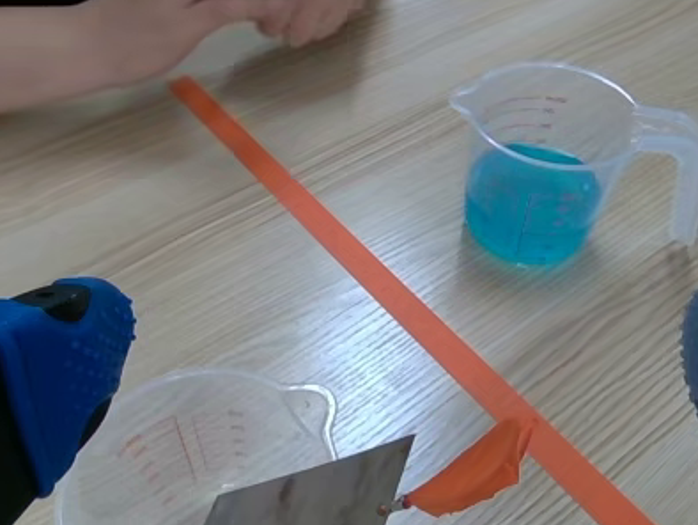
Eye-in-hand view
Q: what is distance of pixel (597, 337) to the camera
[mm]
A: 376mm
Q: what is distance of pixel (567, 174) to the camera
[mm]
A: 343mm
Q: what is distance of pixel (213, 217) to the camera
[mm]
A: 436mm
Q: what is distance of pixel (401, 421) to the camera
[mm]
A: 343mm
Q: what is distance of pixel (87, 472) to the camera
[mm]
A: 240mm
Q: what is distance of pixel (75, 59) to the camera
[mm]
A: 458mm
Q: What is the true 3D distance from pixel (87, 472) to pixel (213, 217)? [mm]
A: 221mm
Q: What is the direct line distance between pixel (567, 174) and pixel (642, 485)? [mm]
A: 151mm
